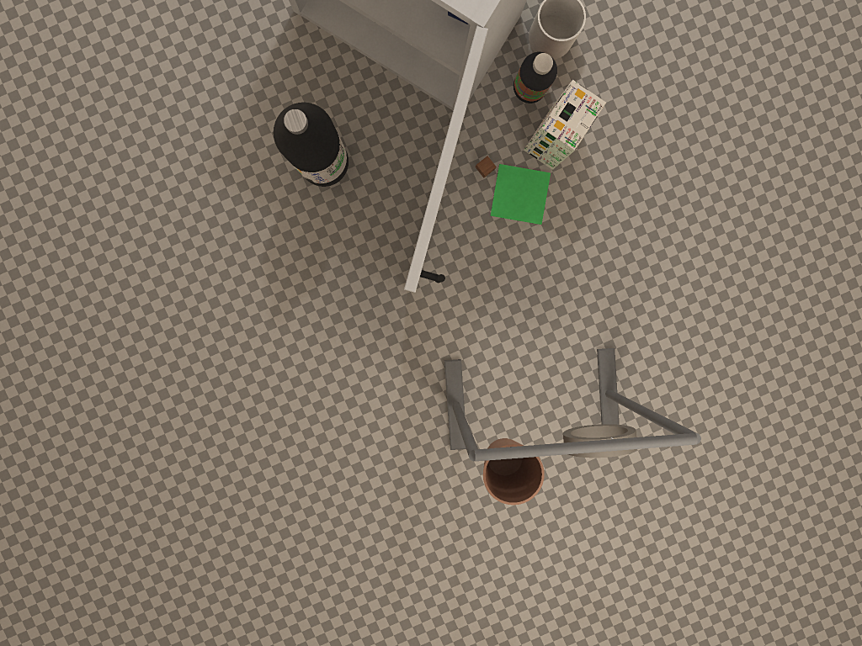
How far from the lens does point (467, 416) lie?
131.9 centimetres

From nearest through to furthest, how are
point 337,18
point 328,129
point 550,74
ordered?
point 328,129 < point 550,74 < point 337,18

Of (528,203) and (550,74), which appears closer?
(550,74)

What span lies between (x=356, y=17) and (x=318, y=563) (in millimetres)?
964

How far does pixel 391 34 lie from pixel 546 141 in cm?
34.2

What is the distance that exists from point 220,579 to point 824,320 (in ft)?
3.874

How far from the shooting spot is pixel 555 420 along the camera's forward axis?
1323 mm

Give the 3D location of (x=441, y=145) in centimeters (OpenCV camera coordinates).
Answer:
(1.9, -31.3, 129.7)

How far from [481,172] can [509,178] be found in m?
0.054

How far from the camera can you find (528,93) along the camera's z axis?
1242 mm

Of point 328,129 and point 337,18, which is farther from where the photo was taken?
point 337,18

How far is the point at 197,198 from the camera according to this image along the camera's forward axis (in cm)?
129.1

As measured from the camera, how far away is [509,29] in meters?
1.228

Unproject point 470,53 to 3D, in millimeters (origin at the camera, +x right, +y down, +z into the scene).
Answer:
(47, -317, 865)

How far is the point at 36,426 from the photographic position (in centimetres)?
130.1

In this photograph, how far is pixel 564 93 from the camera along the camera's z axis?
111.8 cm

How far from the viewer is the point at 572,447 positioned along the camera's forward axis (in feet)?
2.956
